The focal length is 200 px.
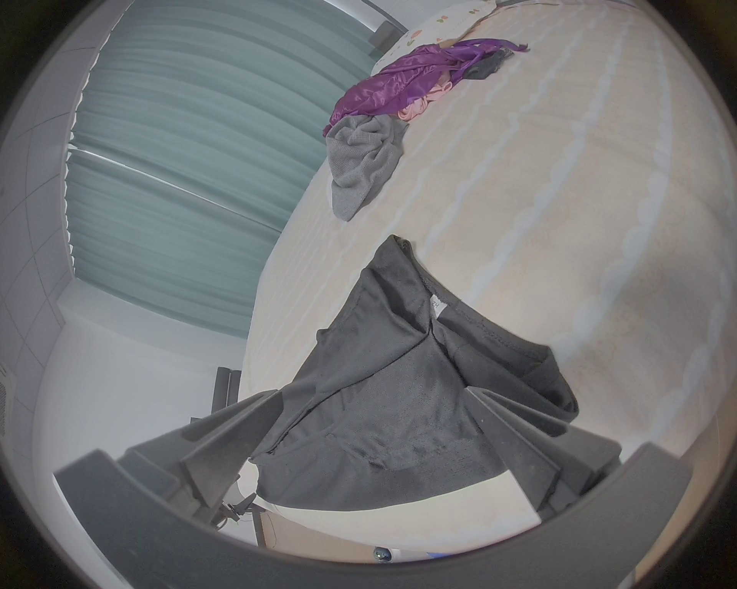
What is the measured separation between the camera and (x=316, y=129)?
1.14 metres

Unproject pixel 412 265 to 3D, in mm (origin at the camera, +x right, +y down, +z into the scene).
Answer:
(46, -30, 204)

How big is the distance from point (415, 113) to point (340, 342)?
0.47 metres

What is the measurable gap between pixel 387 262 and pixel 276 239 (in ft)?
5.55

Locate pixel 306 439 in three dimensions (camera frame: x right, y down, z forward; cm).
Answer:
(-9.2, 21.3, 24.4)

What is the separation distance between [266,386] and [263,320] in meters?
0.35

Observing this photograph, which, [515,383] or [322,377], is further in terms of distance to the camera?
[322,377]

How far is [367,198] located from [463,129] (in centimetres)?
19.8

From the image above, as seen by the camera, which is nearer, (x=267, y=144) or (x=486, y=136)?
(x=486, y=136)

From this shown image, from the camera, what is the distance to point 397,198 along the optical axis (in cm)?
27.1

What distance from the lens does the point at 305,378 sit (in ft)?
0.97

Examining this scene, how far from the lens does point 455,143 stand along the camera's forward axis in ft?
0.69

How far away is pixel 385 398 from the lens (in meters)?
0.17

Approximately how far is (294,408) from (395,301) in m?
0.26

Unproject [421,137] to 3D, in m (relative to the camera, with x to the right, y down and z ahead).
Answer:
(0.090, -0.270, 0.279)

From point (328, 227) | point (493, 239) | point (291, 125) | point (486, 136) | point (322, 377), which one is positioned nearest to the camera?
point (493, 239)

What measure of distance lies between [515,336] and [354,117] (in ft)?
1.42

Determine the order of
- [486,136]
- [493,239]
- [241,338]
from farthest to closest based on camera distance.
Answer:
[241,338], [486,136], [493,239]

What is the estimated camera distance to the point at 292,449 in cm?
26.3

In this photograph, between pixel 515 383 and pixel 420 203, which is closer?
pixel 515 383

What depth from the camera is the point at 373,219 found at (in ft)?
1.01

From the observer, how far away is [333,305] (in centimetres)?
32.0

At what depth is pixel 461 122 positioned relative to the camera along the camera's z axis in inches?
8.30
